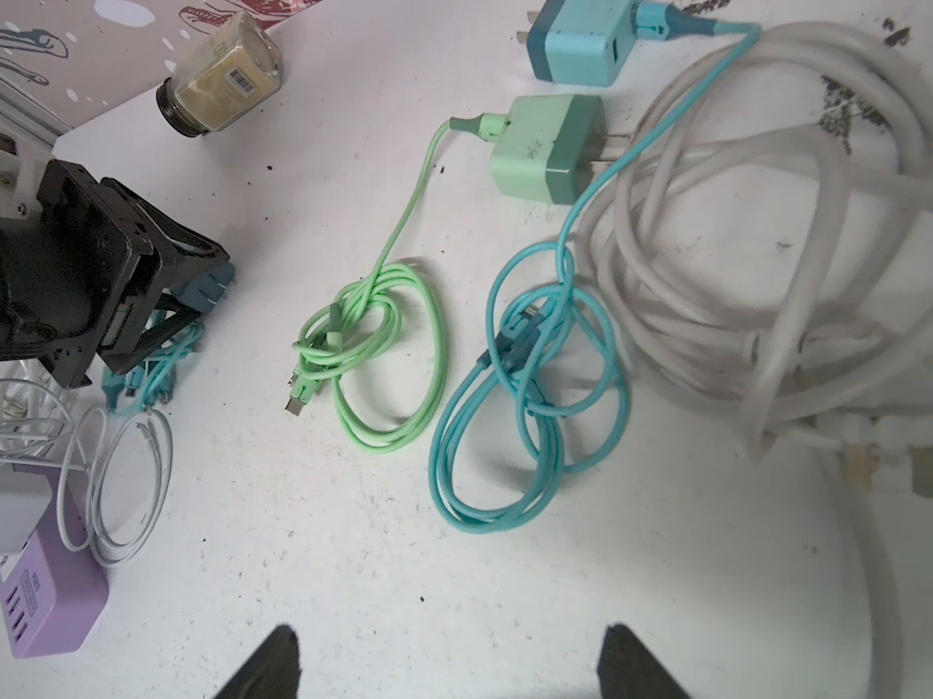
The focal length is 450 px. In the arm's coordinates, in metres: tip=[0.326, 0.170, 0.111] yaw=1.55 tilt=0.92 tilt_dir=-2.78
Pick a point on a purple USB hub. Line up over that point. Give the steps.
Purple USB hub: at (53, 594)
Spot straight below the gripper: (558, 610)
Gap right in the picture ≈ -0.310 m
Gap up in the picture ≈ 0.002 m
Picture right, in the arm's axes = (cos(yaw), sin(yaw)) = (cos(1.55), sin(1.55)) = (0.021, 1.000)
Picture up, in the arm's axes = (-sin(yaw), cos(yaw)) = (-1.000, 0.021)
Move = gap right × picture right + gap up × picture up = -0.310 × (0.021, 1.000) + 0.002 × (-1.000, 0.021) = (-0.009, -0.310) m
Goal = tip + move = (0.326, 0.170) + (-0.009, -0.310) = (0.317, -0.140) m
Length of the move = √((-0.009)² + (-0.310)²) = 0.310 m
Lined up to begin with (within 0.02 m)? 0.310 ≥ 0.02, so no
